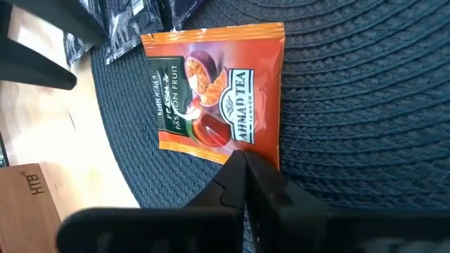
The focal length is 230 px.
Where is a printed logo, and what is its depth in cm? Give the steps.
Pixel: (240, 105)
Endpoints: (236, 69), (236, 140)
Size in pixels = 140 - 69 = 71 px
Physical size ≈ 3.1 cm
Depth = focal length · physical size / size in pixels = 230 · 3.1 / 71 = 10.0 cm
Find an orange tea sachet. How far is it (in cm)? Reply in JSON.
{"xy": [214, 91], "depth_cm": 10.3}
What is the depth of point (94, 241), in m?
0.04
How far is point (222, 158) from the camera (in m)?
0.11
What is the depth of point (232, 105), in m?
0.10
